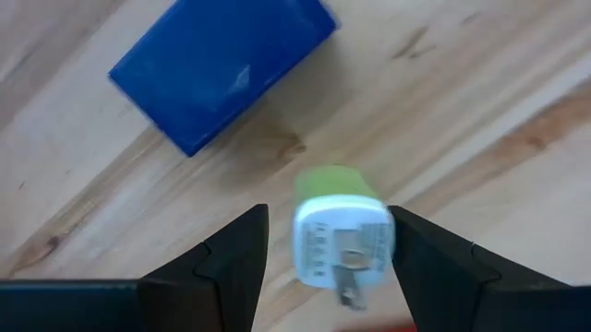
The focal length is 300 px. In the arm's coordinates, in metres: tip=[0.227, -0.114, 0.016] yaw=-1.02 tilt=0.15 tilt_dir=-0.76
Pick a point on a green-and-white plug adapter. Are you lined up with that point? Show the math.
Green-and-white plug adapter: at (340, 232)
Spot straight below the gripper: (325, 220)
Gap right in the picture ≈ -0.001 m
Gap up in the picture ≈ 0.008 m (measured in the arm's xy plane; from this camera angle, the point appears below the landing spot)
Picture right, in the arm's axes = (cos(yaw), sin(yaw)) = (cos(-1.02), sin(-1.02)) = (0.523, -0.852)
Picture up, in the arm's axes = (-sin(yaw), cos(yaw)) = (0.852, 0.523)
Move = gap right × picture right + gap up × picture up = -0.001 × (0.523, -0.852) + 0.008 × (0.852, 0.523) = (0.006, 0.005) m
Target = tip + move = (0.227, -0.114) + (0.006, 0.005) = (0.233, -0.109) m
Length of the move = √(0.006² + 0.005²) = 0.008 m
Lined up (within 0.02 m)? 0.008 < 0.02, so yes
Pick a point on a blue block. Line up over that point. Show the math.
Blue block: at (222, 69)
Spot straight below the gripper: (325, 220)
Gap right in the picture ≈ -0.032 m
Gap up in the picture ≈ 0.053 m
Picture right, in the arm's axes = (cos(yaw), sin(yaw)) = (cos(-1.02), sin(-1.02)) = (0.523, -0.852)
Picture up, in the arm's axes = (-sin(yaw), cos(yaw)) = (0.852, 0.523)
Move = gap right × picture right + gap up × picture up = -0.032 × (0.523, -0.852) + 0.053 × (0.852, 0.523) = (0.028, 0.055) m
Target = tip + move = (0.227, -0.114) + (0.028, 0.055) = (0.255, -0.059) m
Length of the move = √(0.028² + 0.055²) = 0.062 m
Lined up to begin with (within 0.02 m)? 0.062 ≥ 0.02, so no
